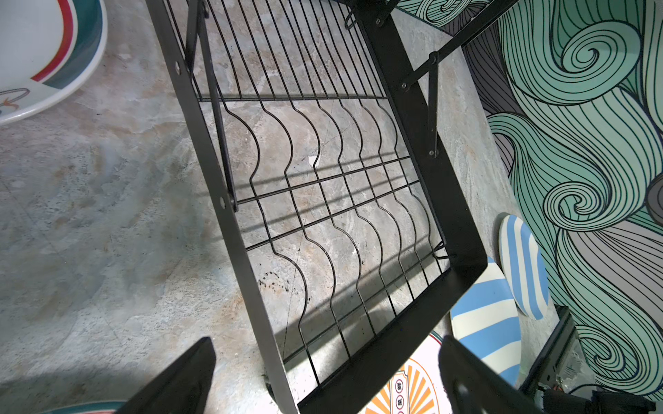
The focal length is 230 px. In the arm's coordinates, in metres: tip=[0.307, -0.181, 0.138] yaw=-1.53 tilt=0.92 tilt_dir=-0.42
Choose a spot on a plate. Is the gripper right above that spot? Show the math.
Plate: pixel (54, 33)
Spot straight below the gripper: (252, 319)
Gap right in the image: about -0.163 m
Gap up in the image: about 0.186 m
Image right, in the arm's axes = (cos(yaw), sin(yaw)) = (cos(-1.53), sin(-1.53)) = (0.041, -0.999)
Image up, in the arm's axes = (-sin(yaw), cos(yaw)) = (0.999, 0.041)
Move = gap right * image right + gap up * image up = -0.163 * (0.041, -0.999) + 0.186 * (0.999, 0.041) = (0.179, 0.170) m
Target = tip + move = (0.307, -0.181) + (0.179, 0.170) = (0.486, -0.011) m
Length of the move = sqrt(0.179^2 + 0.170^2) = 0.247 m
Lined up (within 0.02 m)? 0.247 >= 0.02, so no
